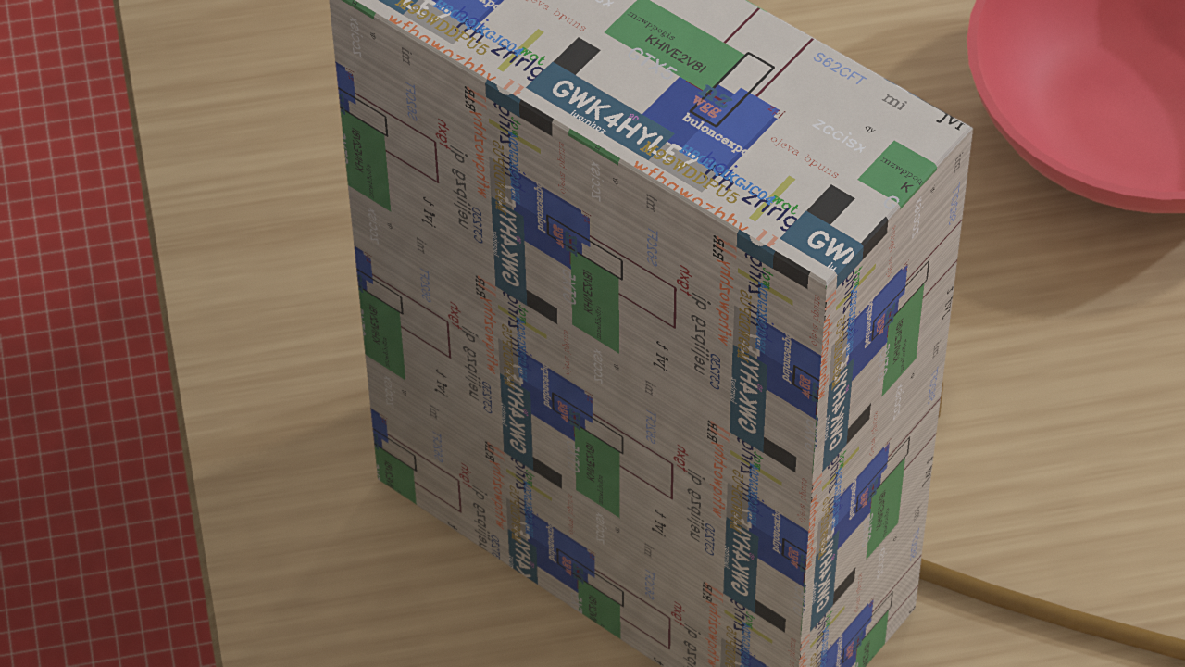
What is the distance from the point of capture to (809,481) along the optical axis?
886 mm

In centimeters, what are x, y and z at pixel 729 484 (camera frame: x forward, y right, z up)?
(91.3, 3.5, -3.9)

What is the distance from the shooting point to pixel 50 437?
1882mm

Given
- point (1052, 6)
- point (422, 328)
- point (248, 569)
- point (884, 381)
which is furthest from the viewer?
point (1052, 6)

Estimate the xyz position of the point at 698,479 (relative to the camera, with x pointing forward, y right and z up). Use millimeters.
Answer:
(922, 27, -38)

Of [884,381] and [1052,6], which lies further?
[1052,6]

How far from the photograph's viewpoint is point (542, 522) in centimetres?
99.8

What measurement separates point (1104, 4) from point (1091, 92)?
0.03 m

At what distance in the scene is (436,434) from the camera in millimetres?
1004

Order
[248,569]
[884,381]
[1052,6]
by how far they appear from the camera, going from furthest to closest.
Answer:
[1052,6] > [248,569] > [884,381]

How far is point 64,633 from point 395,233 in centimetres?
91.5

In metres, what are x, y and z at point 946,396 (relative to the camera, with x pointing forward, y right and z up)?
(1.066, 0.106, -0.019)

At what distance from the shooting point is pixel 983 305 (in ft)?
3.56

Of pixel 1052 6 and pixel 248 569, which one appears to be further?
pixel 1052 6

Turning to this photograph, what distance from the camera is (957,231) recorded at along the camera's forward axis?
2.882 feet

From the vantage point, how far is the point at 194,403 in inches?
42.01

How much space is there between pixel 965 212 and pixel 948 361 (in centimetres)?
5.8

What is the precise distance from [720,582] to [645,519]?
26mm

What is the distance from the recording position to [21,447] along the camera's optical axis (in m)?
1.88

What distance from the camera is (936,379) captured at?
92.6 centimetres

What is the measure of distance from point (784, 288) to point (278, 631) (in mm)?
249

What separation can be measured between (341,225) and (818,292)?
1.025 ft
